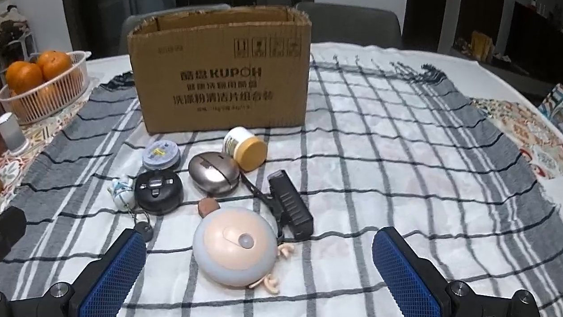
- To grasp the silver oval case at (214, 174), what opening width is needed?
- I'd estimate 4.9 centimeters.
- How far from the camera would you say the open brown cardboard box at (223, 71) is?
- It's roughly 33.1 centimeters from the lens.
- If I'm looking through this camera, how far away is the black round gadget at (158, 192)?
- Maybe 26.8 centimeters.
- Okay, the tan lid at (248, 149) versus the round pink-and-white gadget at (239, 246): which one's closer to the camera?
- The round pink-and-white gadget is closer.
